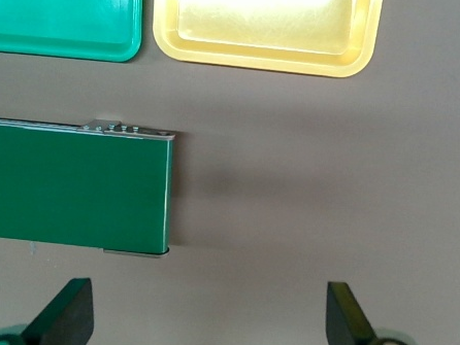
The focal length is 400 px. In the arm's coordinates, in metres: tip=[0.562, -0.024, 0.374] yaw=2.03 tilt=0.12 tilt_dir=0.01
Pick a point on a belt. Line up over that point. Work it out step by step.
Belt: at (36, 180)
Where the gripper would land: (242, 128)
Gap right in the picture: about -0.253 m
Gap up in the picture: about -0.051 m
Picture right, in the arm's axes = (cos(yaw), sin(yaw)) = (cos(2.03), sin(2.03)) = (-0.443, 0.896)
Picture up, in the arm's axes = (-sin(yaw), cos(yaw)) = (-0.896, -0.443)
Move = gap right * picture right + gap up * picture up = -0.253 * (-0.443, 0.896) + (-0.051) * (-0.896, -0.443) = (0.158, -0.204) m
Goal = tip + move = (0.562, -0.024) + (0.158, -0.204) = (0.720, -0.228) m
Distance to move = sqrt(0.158^2 + (-0.204)^2) = 0.258 m
Already lined up (within 0.02 m)? 0.258 >= 0.02, so no
